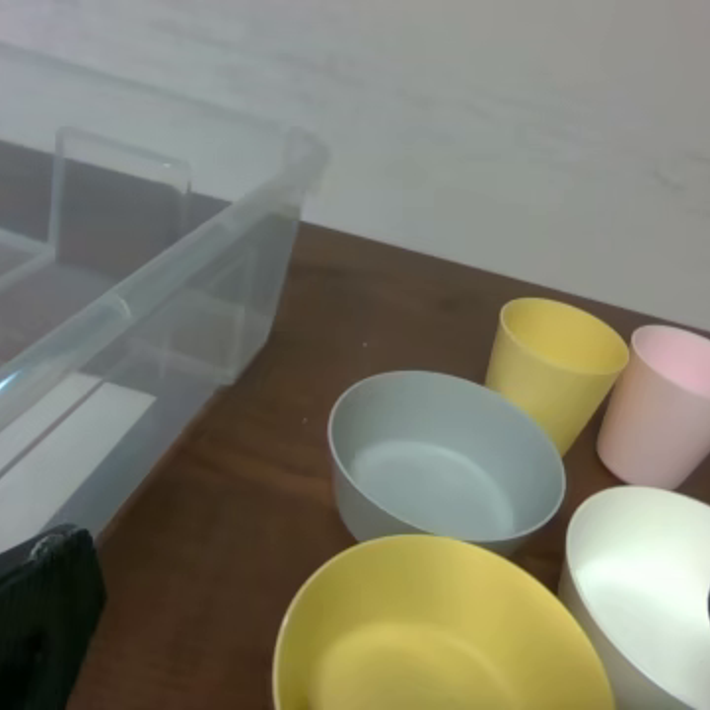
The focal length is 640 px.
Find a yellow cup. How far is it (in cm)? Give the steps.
Pixel: (567, 377)
Opposite edges: (500, 329), (601, 401)
Apparent size = √((601 - 500)² + (401 - 329)²) = 124 px
Real size ≈ 6.8 cm
Depth = focal length × real size / apparent size = 640 × 6.8 / 124 = 35.1 cm
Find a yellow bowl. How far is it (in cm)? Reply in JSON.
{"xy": [423, 628], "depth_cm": 27.1}
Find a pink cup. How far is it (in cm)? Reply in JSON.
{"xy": [685, 393], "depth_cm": 34.4}
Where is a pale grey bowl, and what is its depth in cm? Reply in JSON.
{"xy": [448, 460], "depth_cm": 37.0}
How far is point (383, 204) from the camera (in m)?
0.600
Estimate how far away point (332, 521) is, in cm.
31.8
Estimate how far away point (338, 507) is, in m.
0.325
